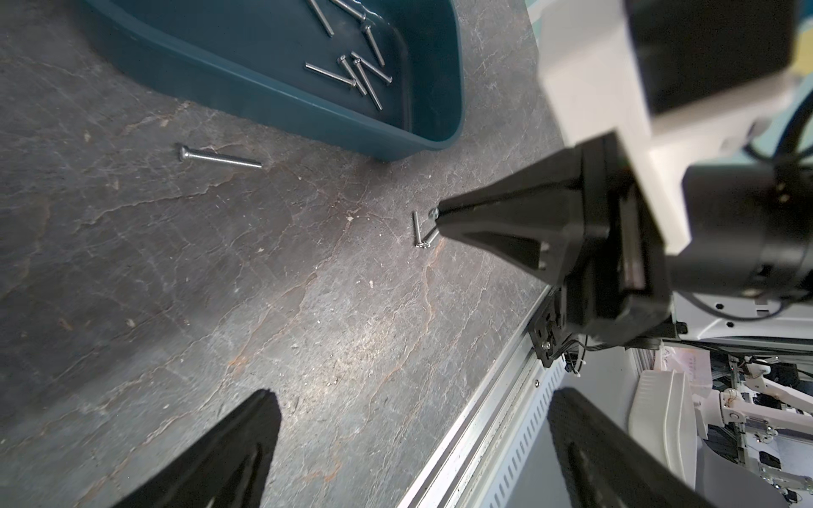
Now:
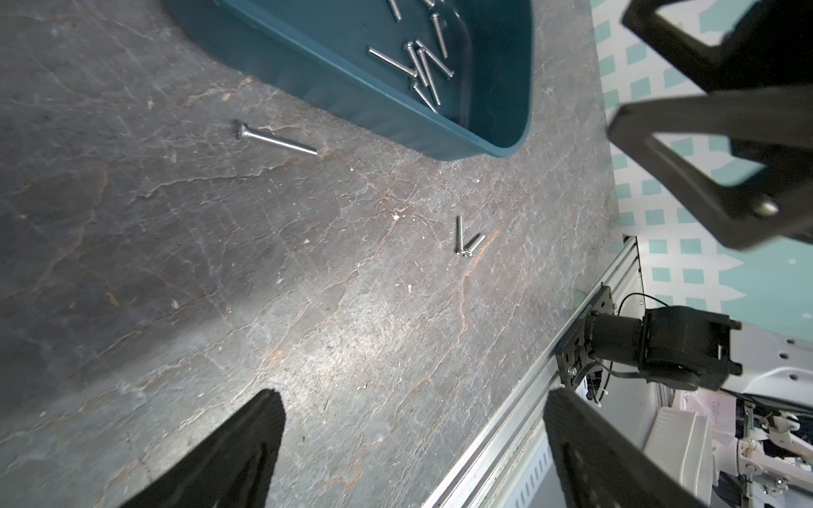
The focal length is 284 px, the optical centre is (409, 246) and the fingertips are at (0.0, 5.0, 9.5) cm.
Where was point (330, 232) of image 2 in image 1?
[283, 239]
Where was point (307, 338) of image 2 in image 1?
[271, 341]
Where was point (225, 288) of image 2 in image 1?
[181, 303]
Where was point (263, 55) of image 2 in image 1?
[195, 82]
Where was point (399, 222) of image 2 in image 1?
[353, 223]
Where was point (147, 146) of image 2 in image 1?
[88, 176]
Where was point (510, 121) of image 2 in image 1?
[448, 117]
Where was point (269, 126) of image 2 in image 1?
[211, 145]
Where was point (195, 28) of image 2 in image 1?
[125, 63]
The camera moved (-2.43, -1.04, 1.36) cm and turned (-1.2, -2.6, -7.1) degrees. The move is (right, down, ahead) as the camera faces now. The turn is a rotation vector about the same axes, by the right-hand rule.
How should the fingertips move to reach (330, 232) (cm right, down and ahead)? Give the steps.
In image 1: (283, 239)
Lens distortion: small
Without the rotation = (283, 239) rotated by (1.2, 2.6, 7.1) degrees = (300, 219)
Shift in x = 300 - 330 = -30 px
Pixels from centre = 300 - 409 = -109 px
Depth = (focal length × move right - pixels from centre × move ahead) / shift = (284 × (-2.43) - (-109) × 1.36) / (-30) = (-690.12 - (-148.24)) / (-30) = -541.88 / (-30) = 18.1 cm
Right of the camera = (x - centre x) × depth / focal length = (330 - 409) × 18.1 / 284 = -5.0 cm
Down from the camera = (y - centre y) × depth / focal length = (232 - 246) × 18.1 / 284 = -0.9 cm
From the fingertips = (right, down, depth) - fingertips = (-5.0, -0.9, 18.1) - (0.0, 5.0, 9.5) = (-5.0, -5.9, 8.6) cm
Between the fingers? no
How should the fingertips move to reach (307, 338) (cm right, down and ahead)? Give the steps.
In image 1: (271, 341)
Lens distortion: small
Without the rotation = (271, 341) rotated by (1.2, 2.6, 7.1) degrees = (277, 316)
Shift in x = 277 - 307 = -30 px
Pixels from centre = 277 - 409 = -132 px
Depth = (focal length × move right - pixels from centre × move ahead) / shift = (284 × (-2.43) - (-132) × 1.36) / (-30) = (-690.12 - (-179.52)) / (-30) = -510.6 / (-30) = 17.0 cm
Right of the camera ≈ -6.1 cm
Down from the camera ≈ 5.1 cm
From the fingertips = (right, down, depth) - fingertips = (-6.1, 5.1, 17.0) - (0.0, 5.0, 9.5) = (-6.1, 0.1, 7.5) cm
Between the fingers? no
